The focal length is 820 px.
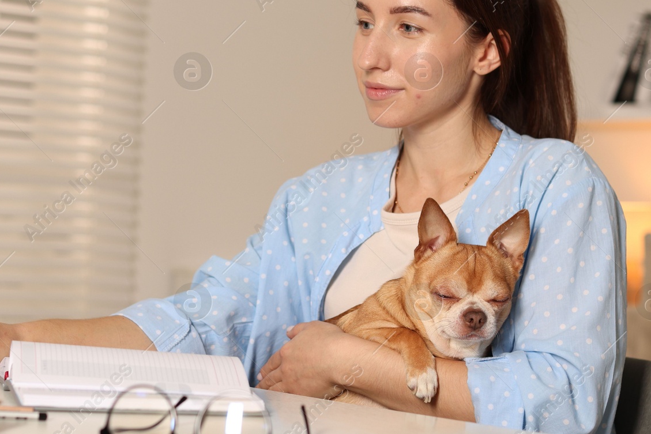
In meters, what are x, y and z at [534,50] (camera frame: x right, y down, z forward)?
(0.37, -0.30, 1.46)

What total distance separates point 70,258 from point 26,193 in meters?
0.25

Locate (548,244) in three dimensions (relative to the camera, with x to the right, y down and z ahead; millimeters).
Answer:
(307, 37, 1140)

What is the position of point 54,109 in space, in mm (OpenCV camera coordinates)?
(-885, -352, 2647)

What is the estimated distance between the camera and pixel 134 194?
279 centimetres

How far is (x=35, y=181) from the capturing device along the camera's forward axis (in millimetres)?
2590

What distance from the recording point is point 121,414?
0.80 m

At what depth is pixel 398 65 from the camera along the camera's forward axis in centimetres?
131

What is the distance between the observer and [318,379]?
3.76ft

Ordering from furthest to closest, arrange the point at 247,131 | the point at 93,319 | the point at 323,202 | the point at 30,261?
the point at 247,131 → the point at 30,261 → the point at 323,202 → the point at 93,319

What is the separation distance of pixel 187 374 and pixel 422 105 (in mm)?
630

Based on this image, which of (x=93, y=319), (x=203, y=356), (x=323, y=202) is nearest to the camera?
(x=203, y=356)

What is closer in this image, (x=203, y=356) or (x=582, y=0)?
(x=203, y=356)

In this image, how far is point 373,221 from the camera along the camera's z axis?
4.55 ft

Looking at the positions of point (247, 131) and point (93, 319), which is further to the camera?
point (247, 131)

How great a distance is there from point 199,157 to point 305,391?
1.85 metres

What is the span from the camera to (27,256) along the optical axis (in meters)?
2.58

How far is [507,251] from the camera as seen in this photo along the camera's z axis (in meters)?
1.13

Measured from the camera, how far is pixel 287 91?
3.15 metres

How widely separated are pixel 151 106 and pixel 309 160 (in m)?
0.71

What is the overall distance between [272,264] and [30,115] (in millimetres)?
1475

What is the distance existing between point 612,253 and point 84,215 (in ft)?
6.40

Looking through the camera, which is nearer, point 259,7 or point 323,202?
point 323,202
